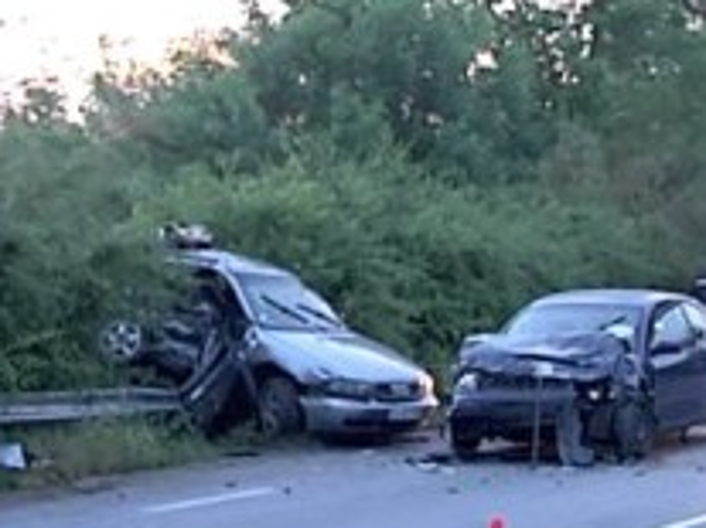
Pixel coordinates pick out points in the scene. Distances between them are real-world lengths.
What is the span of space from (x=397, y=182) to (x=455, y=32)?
35.9 feet

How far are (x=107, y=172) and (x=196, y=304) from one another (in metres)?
1.57

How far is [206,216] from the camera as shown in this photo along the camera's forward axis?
26476 millimetres

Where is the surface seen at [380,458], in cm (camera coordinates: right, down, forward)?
(25, 179, 2132)

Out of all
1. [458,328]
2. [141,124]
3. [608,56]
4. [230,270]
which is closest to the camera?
[230,270]

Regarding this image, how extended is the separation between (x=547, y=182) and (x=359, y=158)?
437cm

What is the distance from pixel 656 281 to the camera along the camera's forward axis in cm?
3981

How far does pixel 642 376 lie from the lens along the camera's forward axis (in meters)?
21.0

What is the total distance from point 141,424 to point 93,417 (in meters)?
0.63

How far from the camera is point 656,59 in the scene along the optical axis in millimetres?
49734

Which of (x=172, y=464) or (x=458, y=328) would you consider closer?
(x=172, y=464)

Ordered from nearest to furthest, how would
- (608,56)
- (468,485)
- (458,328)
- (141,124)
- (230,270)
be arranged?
(468,485), (230,270), (458,328), (141,124), (608,56)

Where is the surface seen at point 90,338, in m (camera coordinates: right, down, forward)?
(-2.45, 0.70, 21.70)

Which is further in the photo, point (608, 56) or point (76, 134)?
point (608, 56)

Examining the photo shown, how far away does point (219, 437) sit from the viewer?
2241cm

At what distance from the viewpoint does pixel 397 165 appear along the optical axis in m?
33.8

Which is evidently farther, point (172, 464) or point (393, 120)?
point (393, 120)

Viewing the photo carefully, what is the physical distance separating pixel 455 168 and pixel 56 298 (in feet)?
70.9

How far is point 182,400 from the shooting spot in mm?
22217

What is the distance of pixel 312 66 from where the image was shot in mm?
43160

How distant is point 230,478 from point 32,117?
714 centimetres

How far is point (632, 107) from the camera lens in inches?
1780

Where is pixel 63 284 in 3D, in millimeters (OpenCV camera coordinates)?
(-2635, 188, 21140)
